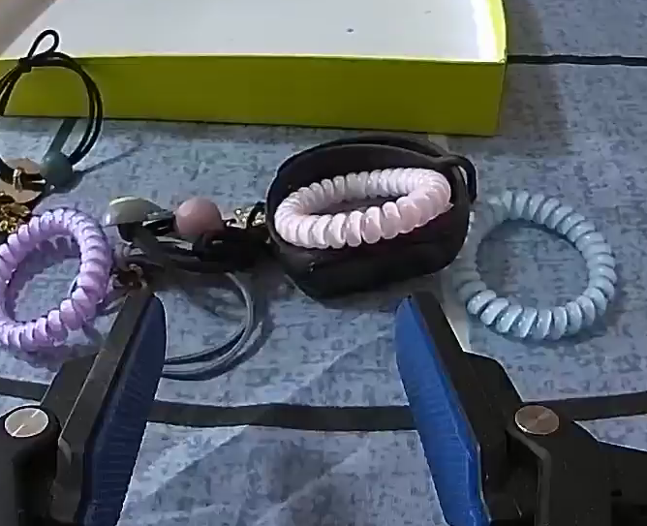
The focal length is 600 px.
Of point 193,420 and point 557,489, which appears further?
point 193,420

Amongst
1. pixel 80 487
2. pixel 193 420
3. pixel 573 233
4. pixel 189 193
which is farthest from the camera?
pixel 189 193

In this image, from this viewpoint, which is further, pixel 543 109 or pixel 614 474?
pixel 543 109

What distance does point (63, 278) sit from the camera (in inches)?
7.32

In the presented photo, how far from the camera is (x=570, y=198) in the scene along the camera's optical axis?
19.5cm

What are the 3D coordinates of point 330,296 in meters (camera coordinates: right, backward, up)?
(0.002, -0.177, -0.010)

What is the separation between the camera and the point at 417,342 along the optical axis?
0.11 metres

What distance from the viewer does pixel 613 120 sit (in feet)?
0.71

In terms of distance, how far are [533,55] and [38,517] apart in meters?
0.26

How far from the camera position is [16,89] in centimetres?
22.9

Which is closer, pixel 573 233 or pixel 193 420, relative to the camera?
pixel 193 420

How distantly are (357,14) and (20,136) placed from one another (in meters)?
0.17

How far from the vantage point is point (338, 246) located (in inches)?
6.29

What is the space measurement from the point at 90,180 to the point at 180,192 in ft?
0.12

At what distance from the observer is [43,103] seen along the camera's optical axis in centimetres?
23.3

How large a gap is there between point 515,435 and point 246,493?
81mm

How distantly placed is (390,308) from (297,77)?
90 mm

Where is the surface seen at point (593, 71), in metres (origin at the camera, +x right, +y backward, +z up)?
(0.123, -0.238, 0.081)

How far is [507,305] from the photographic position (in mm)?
164

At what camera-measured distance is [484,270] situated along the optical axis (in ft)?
0.59

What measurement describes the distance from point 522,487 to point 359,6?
0.853 ft

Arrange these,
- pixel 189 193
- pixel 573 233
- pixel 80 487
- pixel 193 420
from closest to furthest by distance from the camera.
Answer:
pixel 80 487
pixel 193 420
pixel 573 233
pixel 189 193

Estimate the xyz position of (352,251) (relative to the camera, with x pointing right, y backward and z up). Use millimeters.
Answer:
(8, -163, 3)
